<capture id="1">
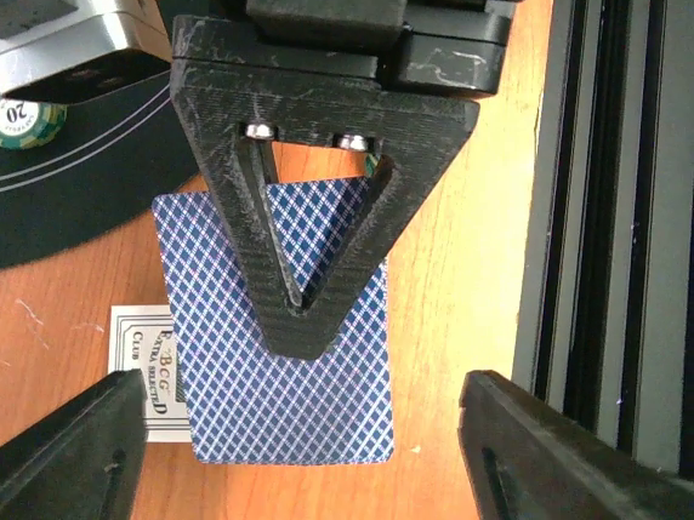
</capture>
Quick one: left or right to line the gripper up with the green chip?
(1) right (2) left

2

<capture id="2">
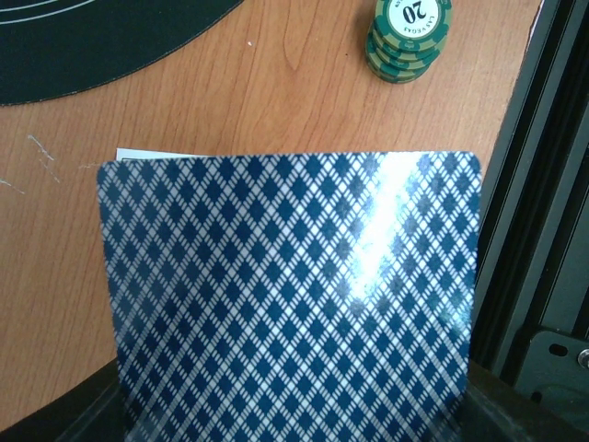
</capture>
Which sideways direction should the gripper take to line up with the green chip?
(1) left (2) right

2

